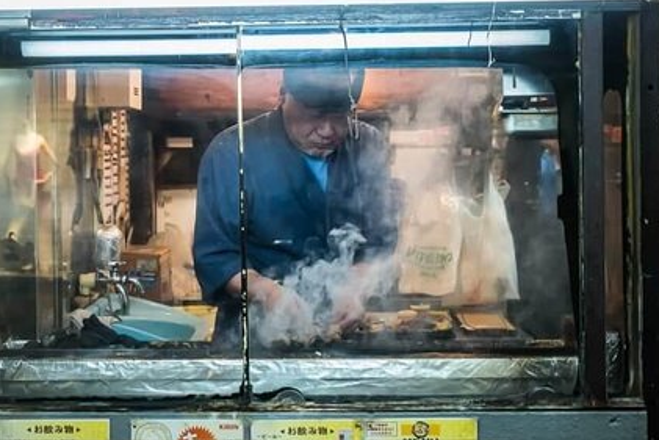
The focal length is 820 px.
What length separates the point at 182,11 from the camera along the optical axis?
3.17 m

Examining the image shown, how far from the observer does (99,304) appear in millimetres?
3692

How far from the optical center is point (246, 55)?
11.3ft

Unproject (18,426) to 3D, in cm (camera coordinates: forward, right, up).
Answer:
(319, -123, -81)

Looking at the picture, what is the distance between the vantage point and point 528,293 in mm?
3711

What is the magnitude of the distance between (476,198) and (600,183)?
0.69 meters

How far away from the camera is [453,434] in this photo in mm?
3197

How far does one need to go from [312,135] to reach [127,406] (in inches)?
55.4

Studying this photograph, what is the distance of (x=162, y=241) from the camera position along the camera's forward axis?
3.69 metres

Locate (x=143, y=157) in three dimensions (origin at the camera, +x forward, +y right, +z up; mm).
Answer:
(3688, -852, 286)

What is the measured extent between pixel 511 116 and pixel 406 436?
148 cm

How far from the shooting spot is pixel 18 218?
12.2 feet

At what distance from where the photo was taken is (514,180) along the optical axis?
3.73 meters

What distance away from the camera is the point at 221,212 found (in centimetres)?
364

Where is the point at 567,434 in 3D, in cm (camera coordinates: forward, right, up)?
(321, 91, -82)

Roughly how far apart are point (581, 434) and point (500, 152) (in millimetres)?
1257

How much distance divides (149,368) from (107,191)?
83cm

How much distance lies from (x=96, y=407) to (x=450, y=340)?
152cm
